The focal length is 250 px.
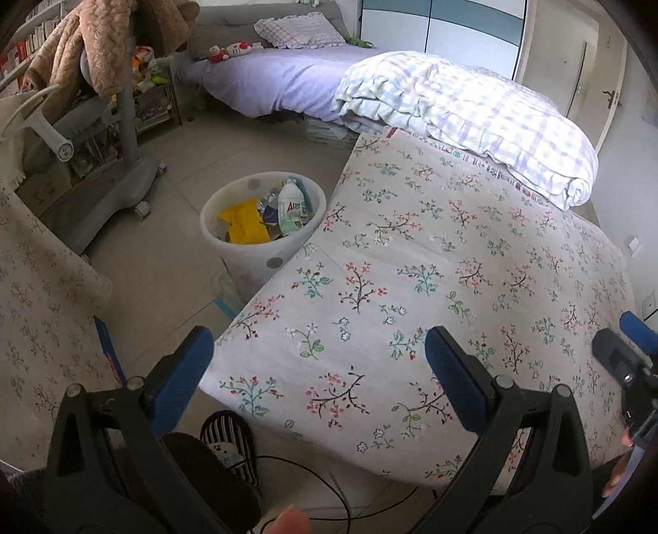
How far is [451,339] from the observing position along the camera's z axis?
9.0 cm

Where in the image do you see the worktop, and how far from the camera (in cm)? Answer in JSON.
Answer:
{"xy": [432, 263], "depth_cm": 28.3}

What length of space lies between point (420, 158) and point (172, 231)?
73.9cm

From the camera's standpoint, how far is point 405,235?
12.12 inches

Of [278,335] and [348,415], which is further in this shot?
[278,335]

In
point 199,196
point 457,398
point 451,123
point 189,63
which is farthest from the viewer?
point 189,63

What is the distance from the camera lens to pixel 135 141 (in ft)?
2.46

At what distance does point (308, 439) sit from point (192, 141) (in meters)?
1.41

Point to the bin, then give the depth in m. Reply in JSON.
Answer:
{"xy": [246, 255], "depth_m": 0.293}

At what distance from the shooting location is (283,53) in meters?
0.91

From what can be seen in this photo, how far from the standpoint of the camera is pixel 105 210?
2.192 ft

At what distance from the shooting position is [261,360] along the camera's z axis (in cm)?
20.7

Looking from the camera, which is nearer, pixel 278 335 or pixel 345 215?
pixel 278 335

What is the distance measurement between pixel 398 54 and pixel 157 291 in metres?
0.93

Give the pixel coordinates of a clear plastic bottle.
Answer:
(290,209)

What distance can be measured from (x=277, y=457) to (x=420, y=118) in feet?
2.58

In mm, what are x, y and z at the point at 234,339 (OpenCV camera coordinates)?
(-80, 77, 223)

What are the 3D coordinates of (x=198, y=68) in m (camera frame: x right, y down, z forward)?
(-0.694, -1.096, 1.024)

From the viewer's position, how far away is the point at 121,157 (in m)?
1.10

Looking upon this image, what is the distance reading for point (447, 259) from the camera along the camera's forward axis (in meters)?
0.29

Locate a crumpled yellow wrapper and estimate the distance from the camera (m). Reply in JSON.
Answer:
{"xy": [243, 224], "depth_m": 0.362}
